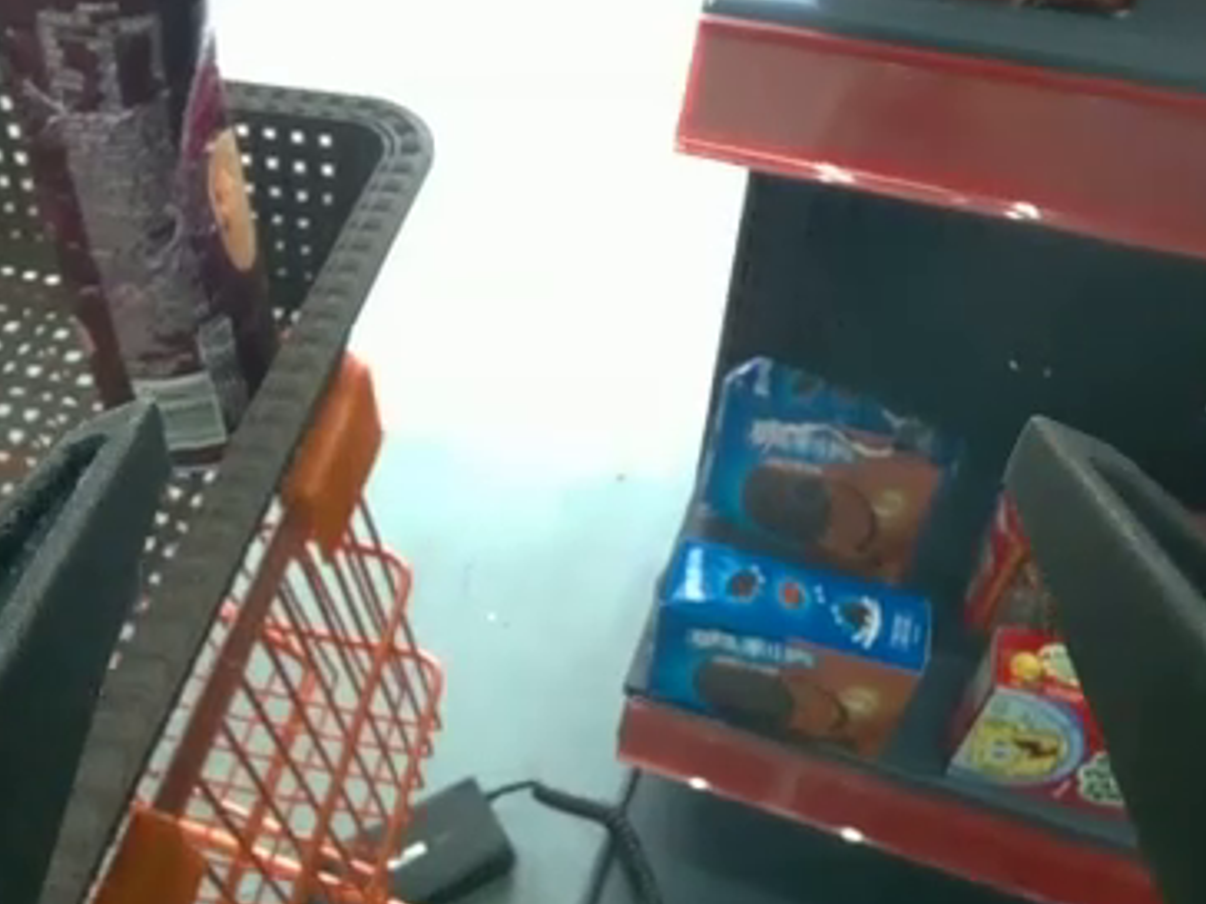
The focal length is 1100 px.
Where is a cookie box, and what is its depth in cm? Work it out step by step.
Position in the image: (790, 644)
Endpoints: (657, 616), (917, 684)
Span in the image = √((917 - 657)² + (684 - 616)²) = 269 px
Physical span ≈ 13.0 cm
Depth = focal length · physical span / span in the image = 1100 · 13.0 / 269 = 53.2 cm
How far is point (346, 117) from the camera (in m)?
0.380
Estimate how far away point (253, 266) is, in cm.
33.9
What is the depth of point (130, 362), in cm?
32.0
